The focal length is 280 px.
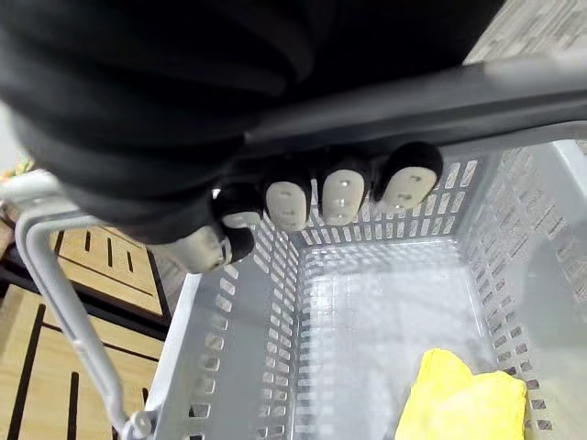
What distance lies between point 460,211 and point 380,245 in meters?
0.101

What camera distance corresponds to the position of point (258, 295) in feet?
0.870

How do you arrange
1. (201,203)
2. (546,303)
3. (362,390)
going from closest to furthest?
(201,203)
(546,303)
(362,390)

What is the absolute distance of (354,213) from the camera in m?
0.090

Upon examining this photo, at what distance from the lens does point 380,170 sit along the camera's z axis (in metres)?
0.084

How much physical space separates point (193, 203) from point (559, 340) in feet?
0.718

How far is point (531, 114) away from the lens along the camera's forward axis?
0.071 meters

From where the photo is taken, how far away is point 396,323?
317 millimetres

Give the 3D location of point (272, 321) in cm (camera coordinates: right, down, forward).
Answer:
(-1.5, 9.4, 28.8)

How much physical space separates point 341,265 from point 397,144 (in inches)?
11.98

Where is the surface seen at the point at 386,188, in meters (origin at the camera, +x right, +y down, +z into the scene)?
(0.030, -0.013, 0.083)

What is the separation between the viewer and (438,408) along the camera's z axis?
9.59 inches

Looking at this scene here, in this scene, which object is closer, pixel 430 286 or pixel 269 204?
pixel 269 204

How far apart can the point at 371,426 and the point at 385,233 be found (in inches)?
8.36

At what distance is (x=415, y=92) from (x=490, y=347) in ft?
1.006

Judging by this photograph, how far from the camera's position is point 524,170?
0.199 meters

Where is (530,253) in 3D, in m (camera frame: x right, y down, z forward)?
(0.171, 0.016, 0.194)

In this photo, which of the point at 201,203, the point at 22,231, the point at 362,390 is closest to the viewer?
the point at 201,203

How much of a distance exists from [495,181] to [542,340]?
0.440ft

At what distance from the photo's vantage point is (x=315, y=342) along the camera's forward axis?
0.334m

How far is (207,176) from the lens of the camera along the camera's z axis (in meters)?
0.061

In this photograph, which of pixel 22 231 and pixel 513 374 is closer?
pixel 22 231

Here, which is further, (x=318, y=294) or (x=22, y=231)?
(x=318, y=294)
